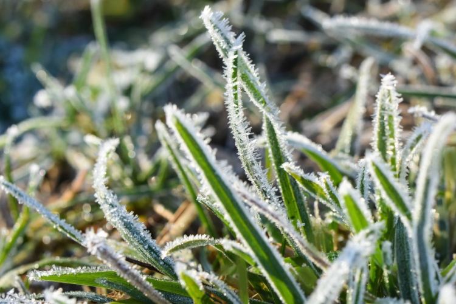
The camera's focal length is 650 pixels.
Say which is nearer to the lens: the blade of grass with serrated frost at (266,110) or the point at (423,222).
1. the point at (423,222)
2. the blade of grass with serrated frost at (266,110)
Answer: 1
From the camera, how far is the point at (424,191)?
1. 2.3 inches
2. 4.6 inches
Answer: 2
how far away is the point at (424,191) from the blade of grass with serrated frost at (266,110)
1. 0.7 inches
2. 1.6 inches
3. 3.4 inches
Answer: 2
